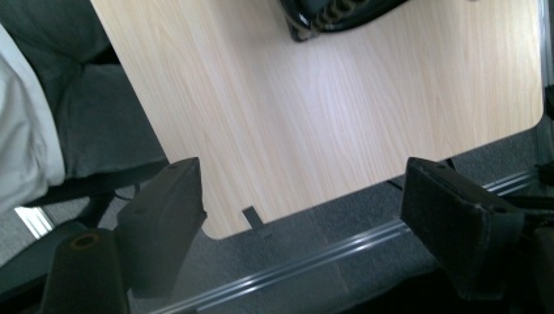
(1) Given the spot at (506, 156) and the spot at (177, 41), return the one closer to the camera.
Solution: The spot at (177, 41)
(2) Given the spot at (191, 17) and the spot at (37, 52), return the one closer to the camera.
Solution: The spot at (191, 17)
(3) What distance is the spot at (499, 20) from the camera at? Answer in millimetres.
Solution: Roughly 413 millimetres
